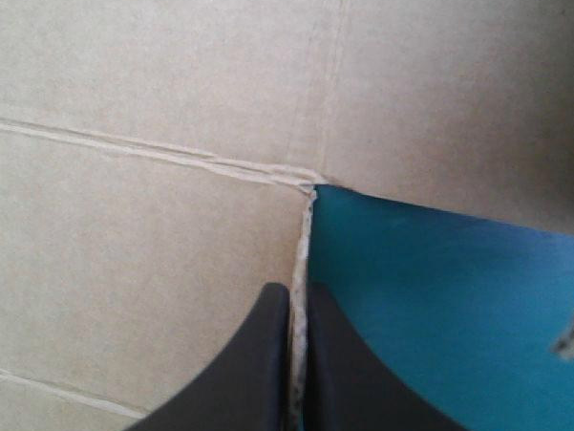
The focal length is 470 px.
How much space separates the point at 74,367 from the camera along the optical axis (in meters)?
0.184

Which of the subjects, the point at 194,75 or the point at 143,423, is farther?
the point at 194,75

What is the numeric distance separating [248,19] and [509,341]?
13.0 centimetres

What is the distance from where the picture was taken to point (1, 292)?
0.185 meters

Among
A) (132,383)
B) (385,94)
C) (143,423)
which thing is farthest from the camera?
(132,383)

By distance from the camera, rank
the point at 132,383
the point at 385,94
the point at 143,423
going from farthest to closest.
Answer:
the point at 132,383, the point at 385,94, the point at 143,423

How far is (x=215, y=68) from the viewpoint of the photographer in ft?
0.501

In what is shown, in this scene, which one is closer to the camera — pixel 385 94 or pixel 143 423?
pixel 143 423

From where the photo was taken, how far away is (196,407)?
0.227 feet

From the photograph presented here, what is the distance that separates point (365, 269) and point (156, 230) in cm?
7.5

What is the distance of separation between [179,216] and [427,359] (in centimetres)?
9.6

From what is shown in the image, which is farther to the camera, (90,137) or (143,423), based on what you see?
(90,137)

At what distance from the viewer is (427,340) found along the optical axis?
0.155 meters

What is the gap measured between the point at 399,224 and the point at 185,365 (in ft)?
0.304

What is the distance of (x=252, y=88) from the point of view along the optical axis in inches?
5.97

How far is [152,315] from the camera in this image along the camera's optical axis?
17.4 centimetres

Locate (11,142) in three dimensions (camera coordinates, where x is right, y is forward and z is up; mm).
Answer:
(-100, 173, 27)

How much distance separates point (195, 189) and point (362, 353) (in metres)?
0.094

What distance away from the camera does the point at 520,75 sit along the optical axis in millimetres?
135

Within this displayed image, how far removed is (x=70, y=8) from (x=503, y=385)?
0.188 meters

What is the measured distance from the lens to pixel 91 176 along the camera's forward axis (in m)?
0.169

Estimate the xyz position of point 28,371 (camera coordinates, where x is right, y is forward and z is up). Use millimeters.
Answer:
(-101, 189, -60)

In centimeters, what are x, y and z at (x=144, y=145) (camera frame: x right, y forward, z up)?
(-4.9, 16.3, 2.4)
